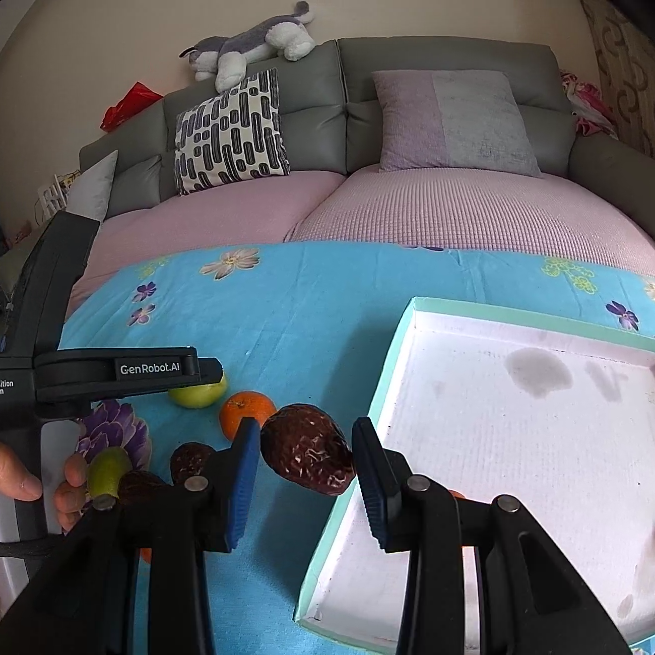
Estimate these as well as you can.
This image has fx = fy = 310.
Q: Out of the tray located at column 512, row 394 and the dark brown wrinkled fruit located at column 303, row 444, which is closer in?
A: the dark brown wrinkled fruit
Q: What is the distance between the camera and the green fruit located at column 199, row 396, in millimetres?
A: 227 mm
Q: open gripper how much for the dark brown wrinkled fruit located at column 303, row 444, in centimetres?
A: 3.1 cm
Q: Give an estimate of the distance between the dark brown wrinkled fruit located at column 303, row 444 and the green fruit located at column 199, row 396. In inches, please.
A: 5.3 in
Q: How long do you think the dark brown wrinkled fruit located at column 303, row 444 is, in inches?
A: 1.7 in
